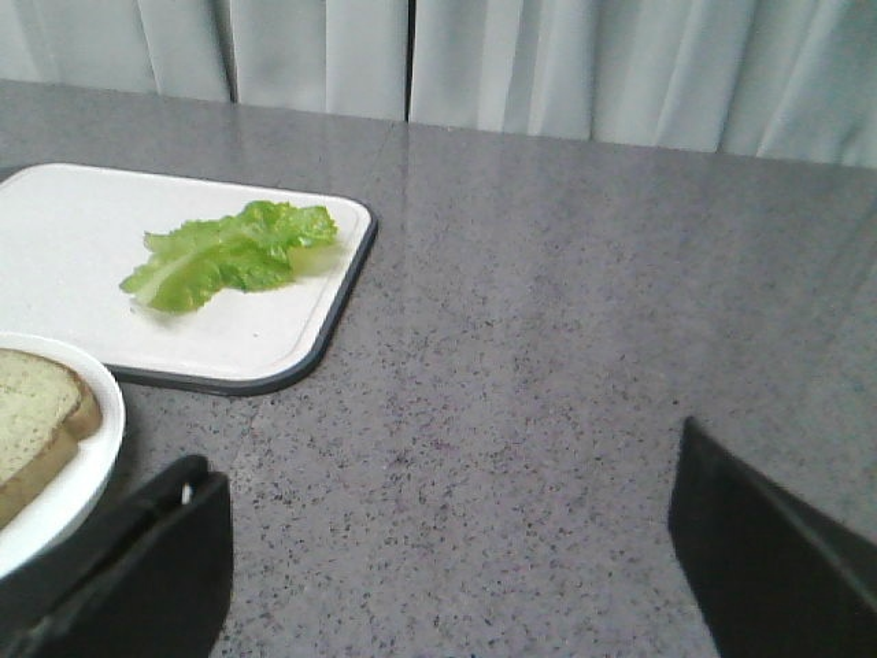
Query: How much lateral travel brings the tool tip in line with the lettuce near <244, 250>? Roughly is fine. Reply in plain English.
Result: The left-right offset of the lettuce near <244, 250> with respect to the end effector is 14 centimetres to the left.
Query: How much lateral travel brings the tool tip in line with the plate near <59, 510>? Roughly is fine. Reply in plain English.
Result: The left-right offset of the plate near <59, 510> with respect to the end effector is 17 centimetres to the left.
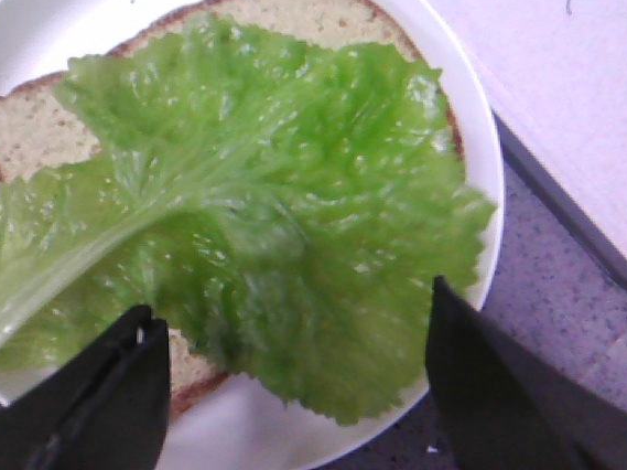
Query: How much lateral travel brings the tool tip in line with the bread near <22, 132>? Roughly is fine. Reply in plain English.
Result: The left-right offset of the bread near <22, 132> with respect to the end effector is 9 centimetres to the left.
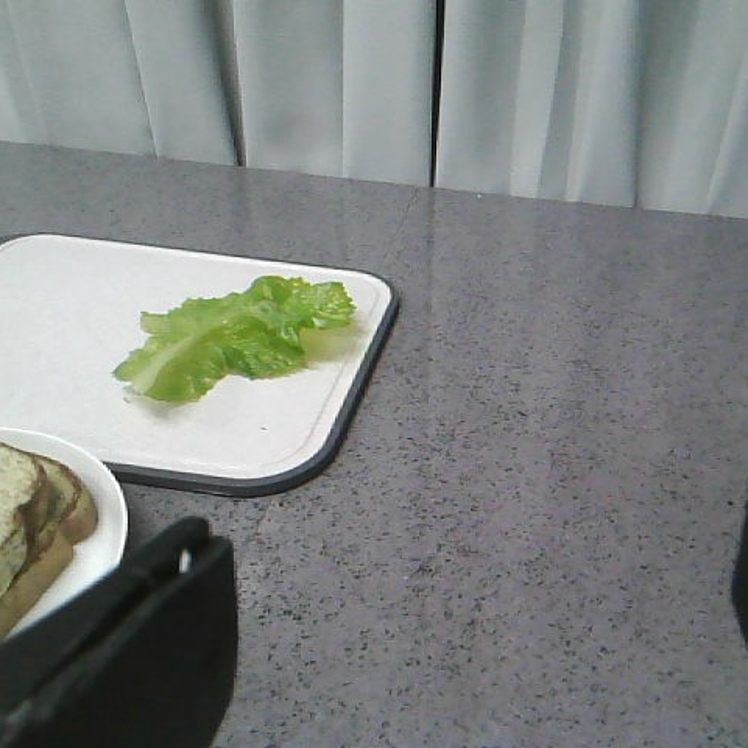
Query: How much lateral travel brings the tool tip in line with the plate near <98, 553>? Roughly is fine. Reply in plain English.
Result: The left-right offset of the plate near <98, 553> with respect to the end effector is 16 centimetres to the left.
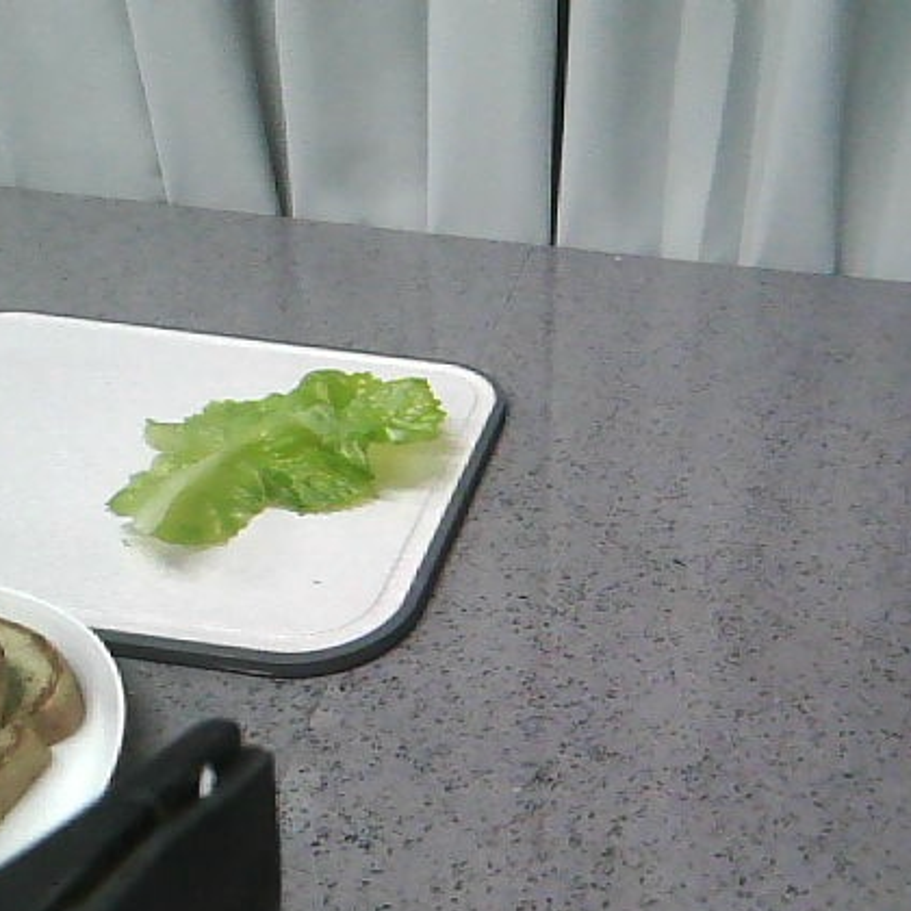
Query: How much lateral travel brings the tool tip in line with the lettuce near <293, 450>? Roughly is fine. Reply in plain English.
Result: The left-right offset of the lettuce near <293, 450> with respect to the end effector is 14 centimetres to the left.
